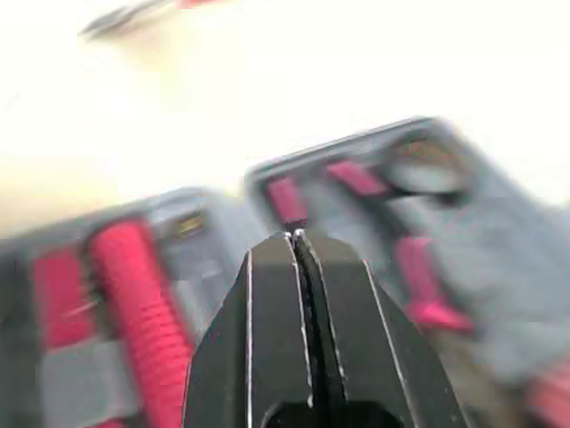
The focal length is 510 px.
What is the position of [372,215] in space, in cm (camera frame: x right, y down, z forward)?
(3.6, 0.1, 22.0)

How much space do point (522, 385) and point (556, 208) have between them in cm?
10.4

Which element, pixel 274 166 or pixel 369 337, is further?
pixel 274 166

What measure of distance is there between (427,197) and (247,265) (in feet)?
0.549

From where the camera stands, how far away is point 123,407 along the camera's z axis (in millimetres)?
162

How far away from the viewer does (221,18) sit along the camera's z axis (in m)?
0.369

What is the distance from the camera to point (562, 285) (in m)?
0.204

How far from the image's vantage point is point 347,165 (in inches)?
9.46

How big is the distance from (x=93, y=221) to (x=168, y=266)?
44mm

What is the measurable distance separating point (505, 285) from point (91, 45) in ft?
0.976

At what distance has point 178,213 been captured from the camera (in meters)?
0.218

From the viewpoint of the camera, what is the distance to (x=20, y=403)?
0.166 metres

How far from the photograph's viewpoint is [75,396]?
163mm

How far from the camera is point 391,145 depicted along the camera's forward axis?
0.827 ft

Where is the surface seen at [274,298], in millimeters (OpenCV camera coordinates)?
(-2, 11, 70)

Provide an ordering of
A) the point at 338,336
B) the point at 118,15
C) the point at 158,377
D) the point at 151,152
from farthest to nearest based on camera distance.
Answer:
1. the point at 118,15
2. the point at 151,152
3. the point at 158,377
4. the point at 338,336

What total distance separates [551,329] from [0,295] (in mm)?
210

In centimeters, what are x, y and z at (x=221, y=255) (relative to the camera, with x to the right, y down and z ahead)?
(-2.6, 1.7, 20.5)

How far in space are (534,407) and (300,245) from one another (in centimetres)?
13.0

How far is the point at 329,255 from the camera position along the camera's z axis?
3.10 inches

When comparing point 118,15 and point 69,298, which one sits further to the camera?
point 118,15

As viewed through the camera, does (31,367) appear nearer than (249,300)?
No

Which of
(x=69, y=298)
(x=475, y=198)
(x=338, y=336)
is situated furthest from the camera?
(x=475, y=198)
